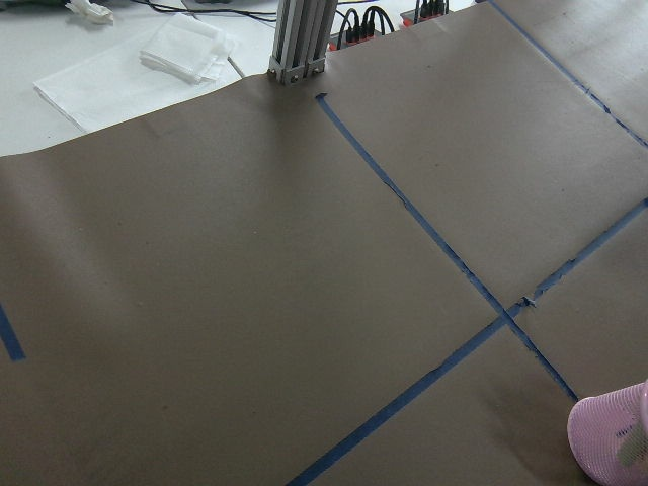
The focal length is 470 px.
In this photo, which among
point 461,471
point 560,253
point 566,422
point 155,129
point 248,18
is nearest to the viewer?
point 461,471

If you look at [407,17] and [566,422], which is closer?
[566,422]

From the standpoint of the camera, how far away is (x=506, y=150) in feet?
2.02

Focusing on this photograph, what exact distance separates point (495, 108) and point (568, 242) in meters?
0.21

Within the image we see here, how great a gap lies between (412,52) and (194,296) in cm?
46.9

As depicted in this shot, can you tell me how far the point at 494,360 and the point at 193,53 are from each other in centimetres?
59.4

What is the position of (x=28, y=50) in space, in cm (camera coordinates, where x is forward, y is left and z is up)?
(66.1, 41.8, 27.6)

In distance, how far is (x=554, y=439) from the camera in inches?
17.22

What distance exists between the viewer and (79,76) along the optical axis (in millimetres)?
657

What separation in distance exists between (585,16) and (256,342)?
2.674ft

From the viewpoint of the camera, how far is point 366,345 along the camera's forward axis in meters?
0.45

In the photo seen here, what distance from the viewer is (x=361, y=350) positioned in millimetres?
442

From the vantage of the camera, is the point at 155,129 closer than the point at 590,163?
Yes

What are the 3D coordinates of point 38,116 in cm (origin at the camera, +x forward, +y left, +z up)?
(61.2, 37.2, 16.8)

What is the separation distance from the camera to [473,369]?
0.46 metres

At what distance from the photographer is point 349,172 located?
0.54m

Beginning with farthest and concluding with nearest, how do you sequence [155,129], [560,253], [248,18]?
1. [248,18]
2. [560,253]
3. [155,129]

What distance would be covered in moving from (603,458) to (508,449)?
0.08 m

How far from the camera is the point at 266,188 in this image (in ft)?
1.67

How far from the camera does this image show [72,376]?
0.38 metres

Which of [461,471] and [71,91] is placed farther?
[71,91]

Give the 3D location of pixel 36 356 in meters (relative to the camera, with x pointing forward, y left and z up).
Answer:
(0.383, 0.235, -0.091)

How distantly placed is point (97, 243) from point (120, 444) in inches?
7.16
